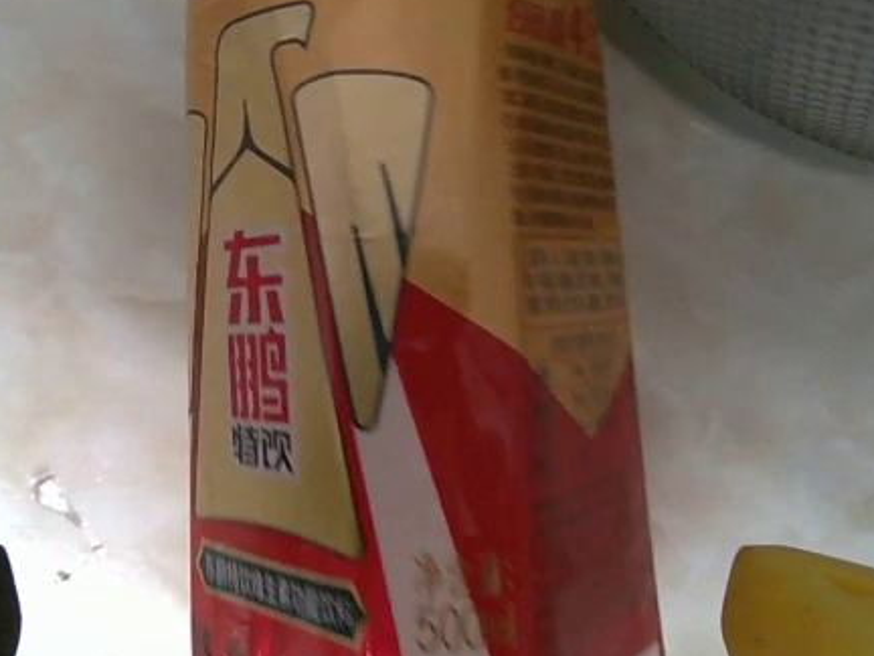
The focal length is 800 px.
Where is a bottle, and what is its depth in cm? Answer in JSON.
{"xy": [421, 559], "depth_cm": 9.5}
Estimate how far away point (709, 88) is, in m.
0.17
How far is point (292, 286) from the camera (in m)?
0.10
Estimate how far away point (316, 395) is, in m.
0.10
